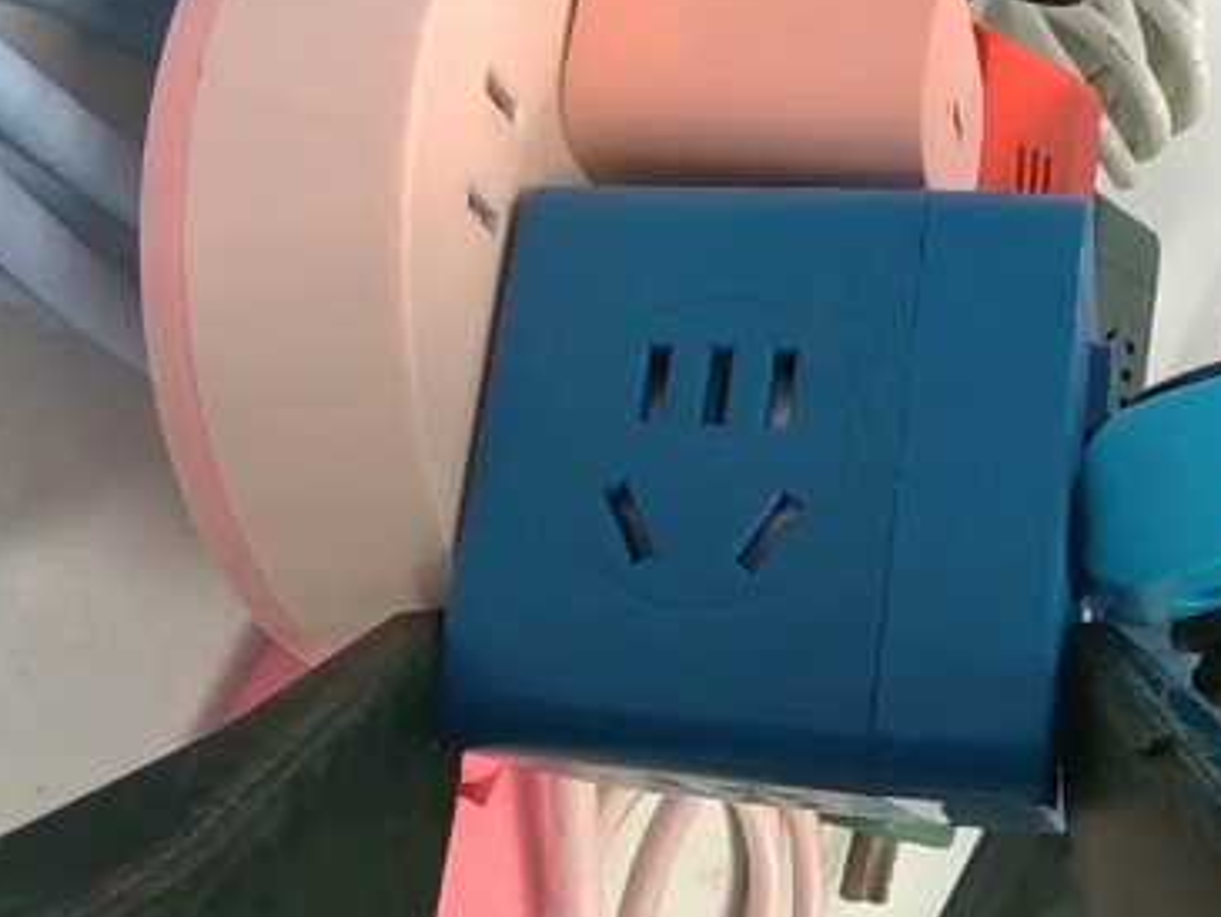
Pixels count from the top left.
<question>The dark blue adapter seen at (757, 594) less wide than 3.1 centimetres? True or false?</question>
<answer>False.</answer>
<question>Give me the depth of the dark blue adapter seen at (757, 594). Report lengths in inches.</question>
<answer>Its depth is about 5.2 inches.</answer>
